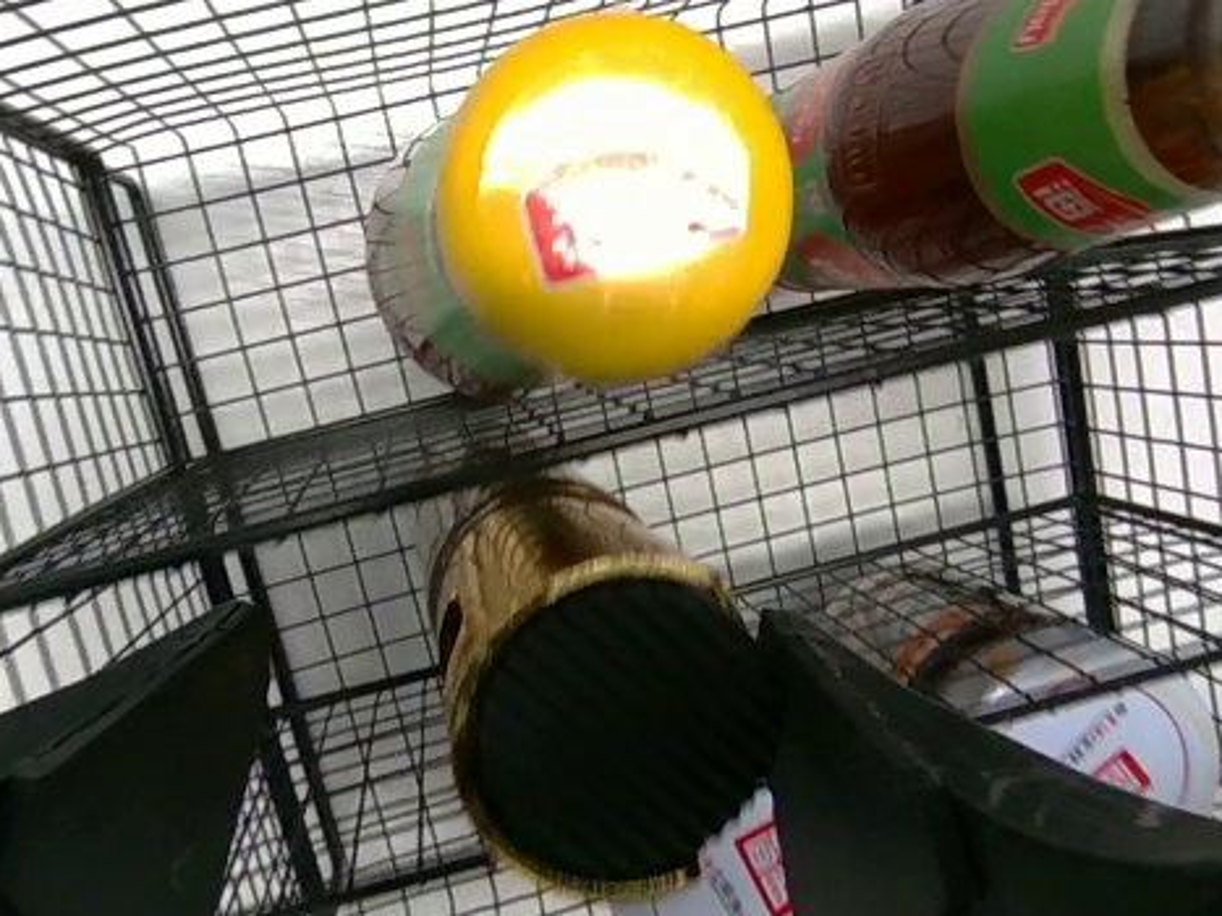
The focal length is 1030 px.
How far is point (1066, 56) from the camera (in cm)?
13.6
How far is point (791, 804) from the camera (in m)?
0.127
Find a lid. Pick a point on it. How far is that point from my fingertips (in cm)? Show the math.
Where the fingertips would meet: at (505, 628), depth ~ 14.9 cm
Lid: at (618, 189), depth ~ 9.1 cm
Forward = object depth - fingertip depth = 9.1 - 14.9 = -5.8 cm
Right of the fingertips ~ 1.2 cm
Down from the fingertips ~ -4.5 cm
Straight-line distance = sqrt(forward**2 + right**2 + down**2) = sqrt((-5.8)**2 + 1.2**2 + (-4.5)**2) = 7.4 cm
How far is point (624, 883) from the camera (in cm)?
12.4
